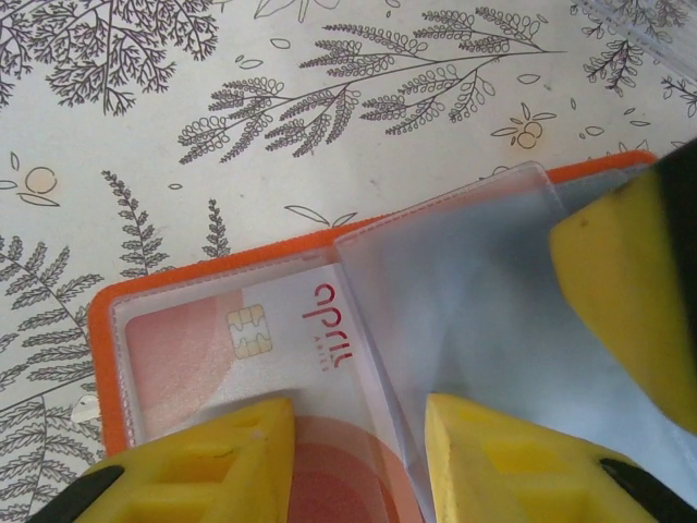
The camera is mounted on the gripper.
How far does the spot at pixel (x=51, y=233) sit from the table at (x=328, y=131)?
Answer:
Approximately 7.5 cm
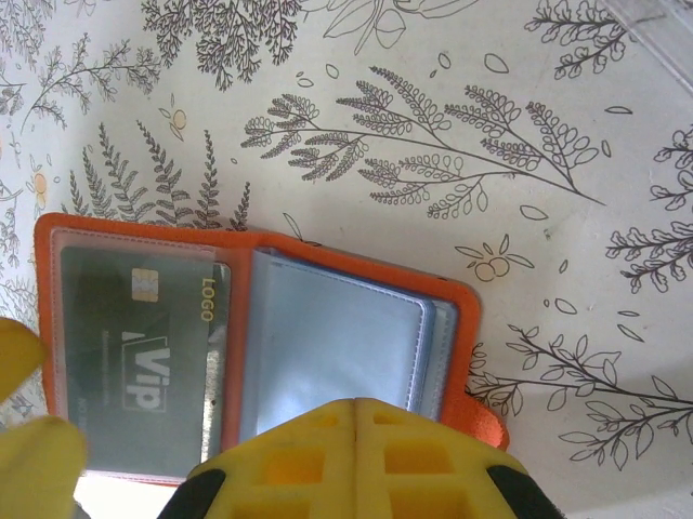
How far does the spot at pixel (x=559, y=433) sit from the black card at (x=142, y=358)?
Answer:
Approximately 12.9 cm
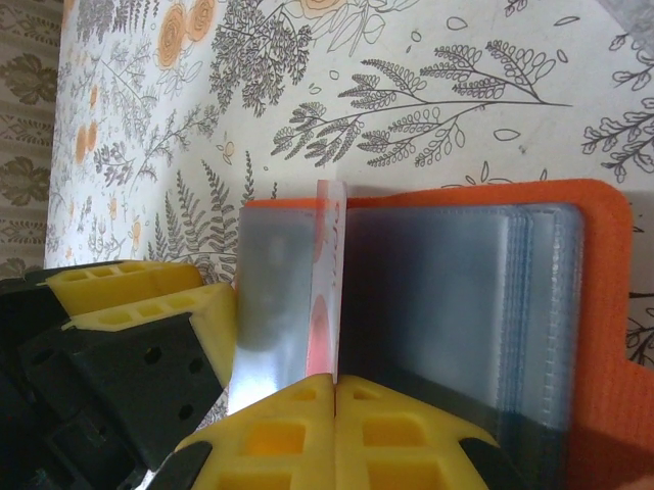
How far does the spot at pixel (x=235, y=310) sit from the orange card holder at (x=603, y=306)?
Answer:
Approximately 13.3 cm
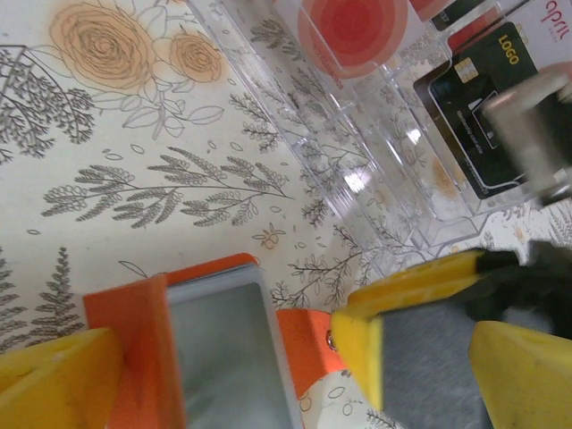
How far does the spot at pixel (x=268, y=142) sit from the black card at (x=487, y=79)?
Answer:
Approximately 12.2 cm
